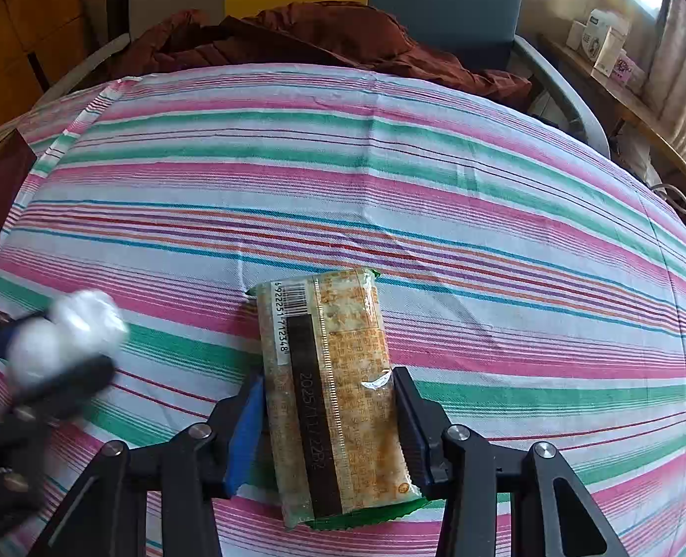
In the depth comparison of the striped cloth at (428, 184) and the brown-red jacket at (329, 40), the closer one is the striped cloth.
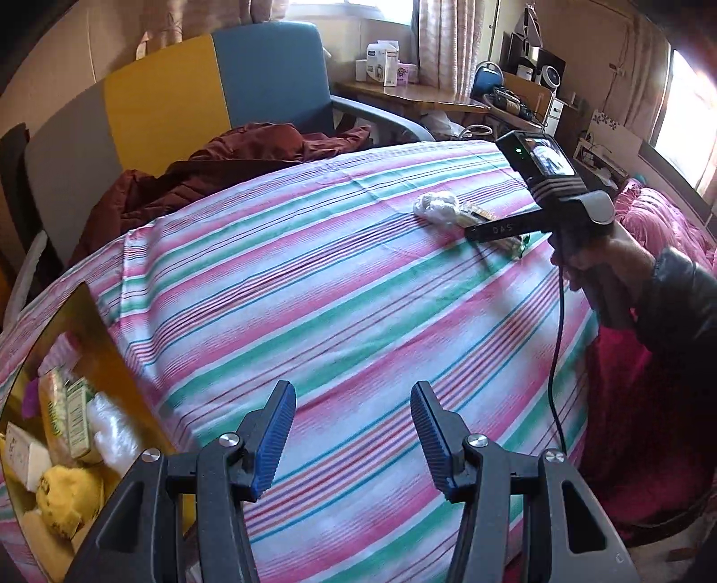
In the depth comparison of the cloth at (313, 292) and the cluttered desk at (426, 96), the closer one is the cloth.
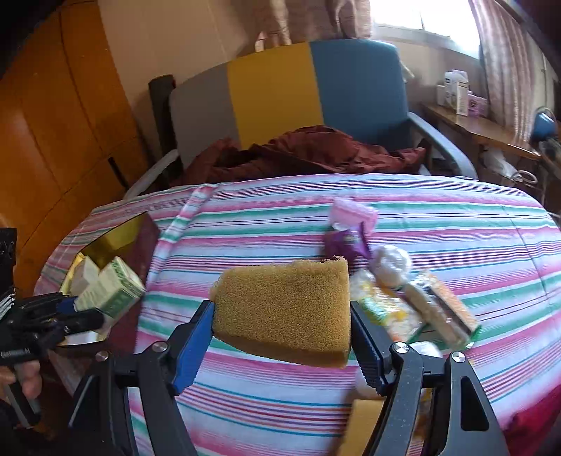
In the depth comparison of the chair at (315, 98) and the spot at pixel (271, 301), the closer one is the spot at pixel (271, 301).
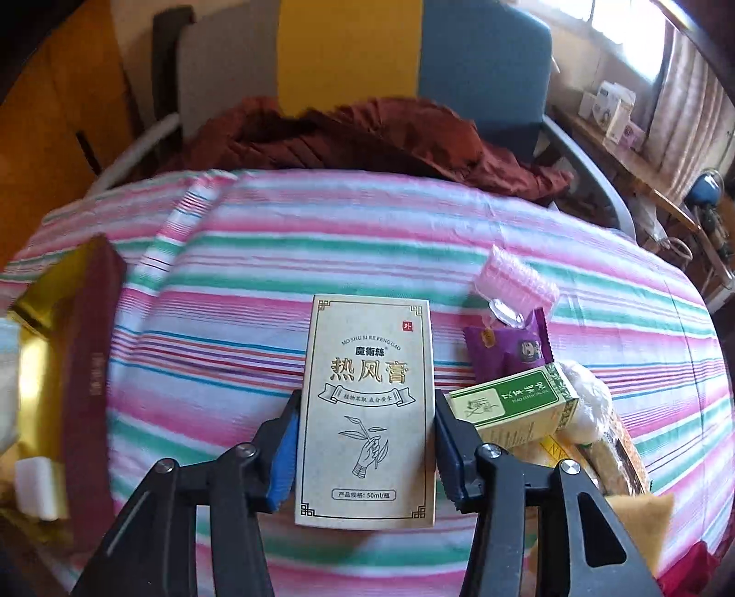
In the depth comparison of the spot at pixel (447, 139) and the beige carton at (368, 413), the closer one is the beige carton at (368, 413).
